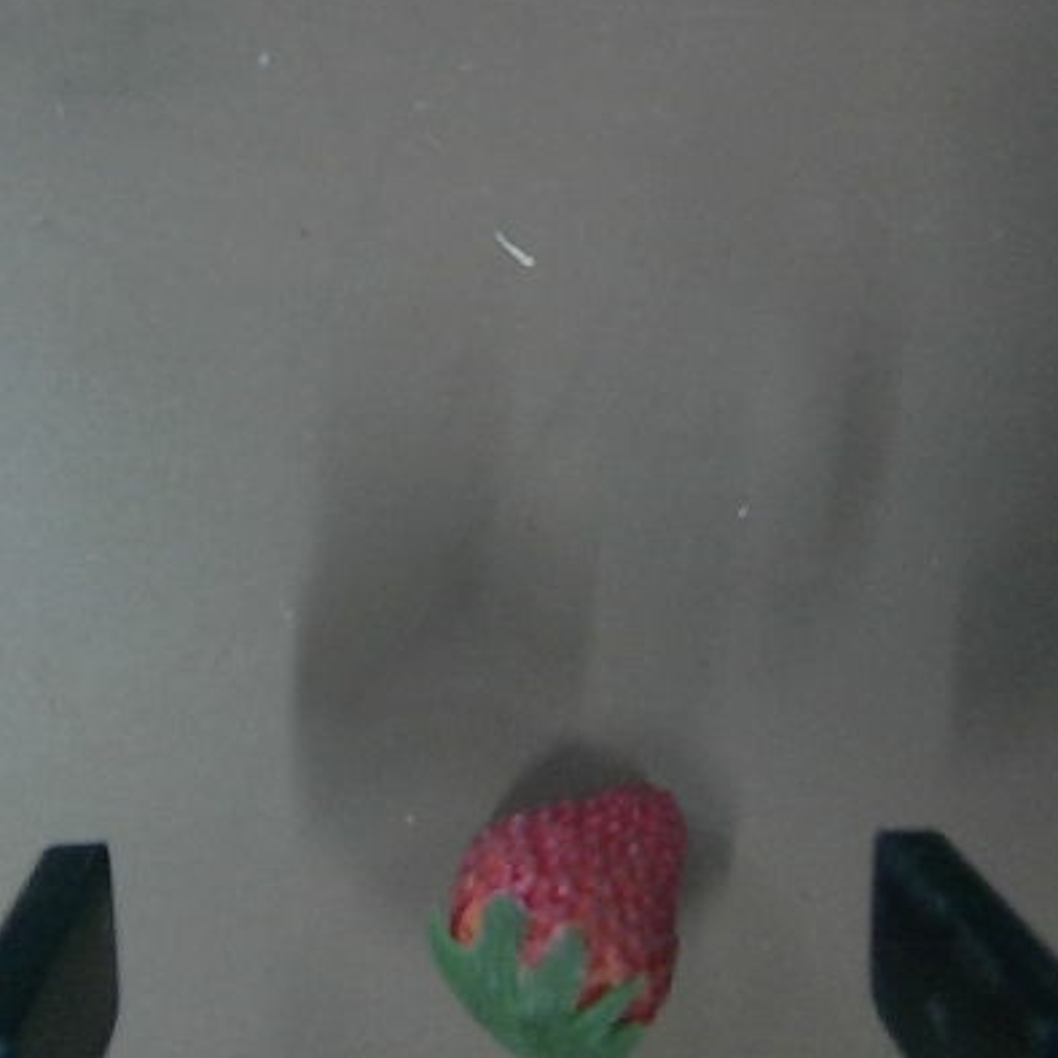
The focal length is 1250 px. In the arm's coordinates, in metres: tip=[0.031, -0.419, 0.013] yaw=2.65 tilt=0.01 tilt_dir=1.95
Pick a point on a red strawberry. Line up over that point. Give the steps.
Red strawberry: at (557, 943)
Spot straight below the gripper: (484, 861)
Error right in the image ≈ 0.009 m
Error up in the image ≈ -0.008 m
Image right, in the arm's axes = (cos(yaw), sin(yaw)) = (cos(2.65), sin(2.65)) = (-0.882, 0.472)
Image up, in the arm's axes = (-sin(yaw), cos(yaw)) = (-0.472, -0.882)
Move = error right × image right + error up × image up = 0.009 × (-0.882, 0.472) + (-0.008) × (-0.472, -0.882) = (-0.004, 0.011) m
Target = tip + move = (0.031, -0.419) + (-0.004, 0.011) = (0.027, -0.408) m
Length of the move = √((-0.004)² + 0.011²) = 0.012 m
Lined up to begin with (within 0.02 m)? 0.012 < 0.02, so yes
